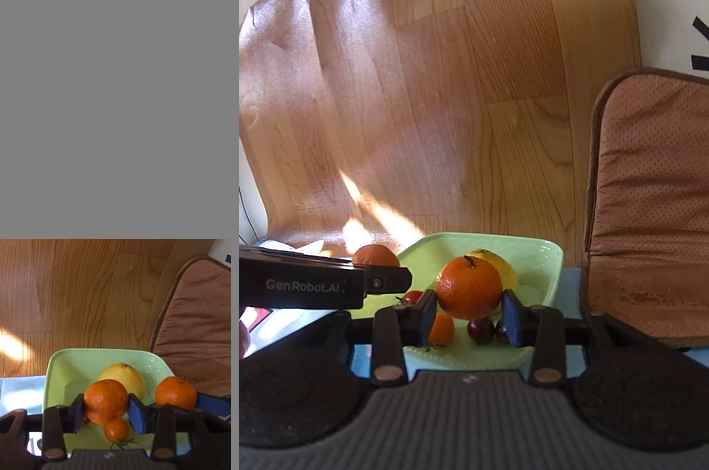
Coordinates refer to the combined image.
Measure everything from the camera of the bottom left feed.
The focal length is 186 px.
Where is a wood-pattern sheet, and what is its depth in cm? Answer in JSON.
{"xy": [54, 271], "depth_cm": 23.0}
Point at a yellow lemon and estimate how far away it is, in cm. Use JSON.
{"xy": [127, 375], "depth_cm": 22.6}
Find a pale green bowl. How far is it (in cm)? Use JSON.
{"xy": [94, 350], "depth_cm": 27.9}
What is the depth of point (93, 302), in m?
0.29
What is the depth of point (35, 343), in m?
0.30
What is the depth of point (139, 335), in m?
0.36
